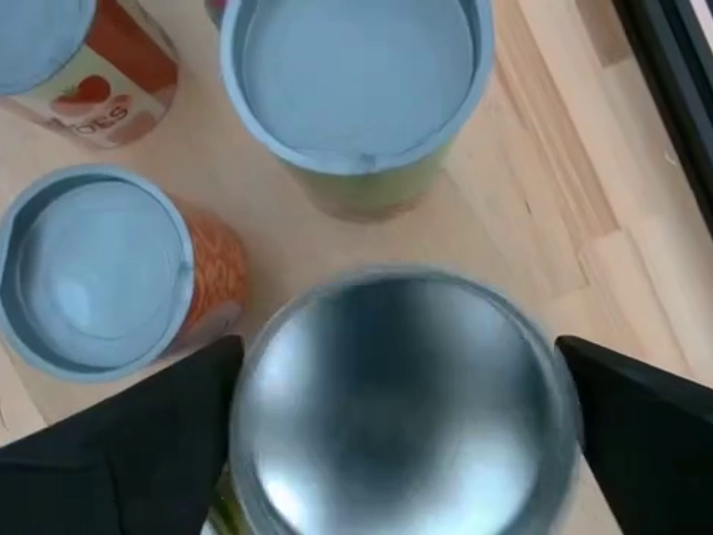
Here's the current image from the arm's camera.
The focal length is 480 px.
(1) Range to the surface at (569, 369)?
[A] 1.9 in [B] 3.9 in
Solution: [B] 3.9 in
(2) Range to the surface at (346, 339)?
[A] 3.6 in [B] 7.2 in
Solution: [A] 3.6 in
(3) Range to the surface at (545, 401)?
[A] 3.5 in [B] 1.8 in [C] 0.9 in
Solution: [A] 3.5 in
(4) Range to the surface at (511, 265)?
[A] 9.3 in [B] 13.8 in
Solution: [A] 9.3 in
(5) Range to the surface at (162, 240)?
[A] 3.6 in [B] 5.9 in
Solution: [B] 5.9 in
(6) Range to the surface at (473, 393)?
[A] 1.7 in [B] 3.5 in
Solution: [B] 3.5 in
